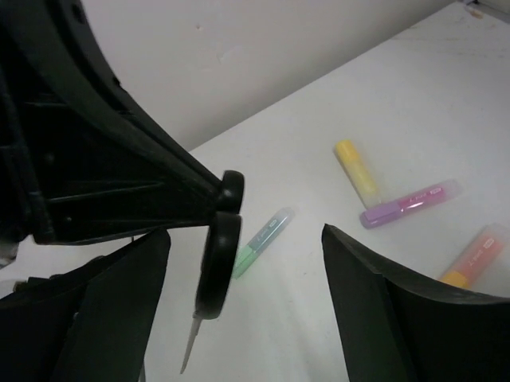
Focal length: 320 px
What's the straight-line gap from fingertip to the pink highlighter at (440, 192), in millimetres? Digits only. 313
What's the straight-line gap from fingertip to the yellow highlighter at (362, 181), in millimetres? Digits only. 306
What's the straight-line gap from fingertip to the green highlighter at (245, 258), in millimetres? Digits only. 279
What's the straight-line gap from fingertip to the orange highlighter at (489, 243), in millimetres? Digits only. 302
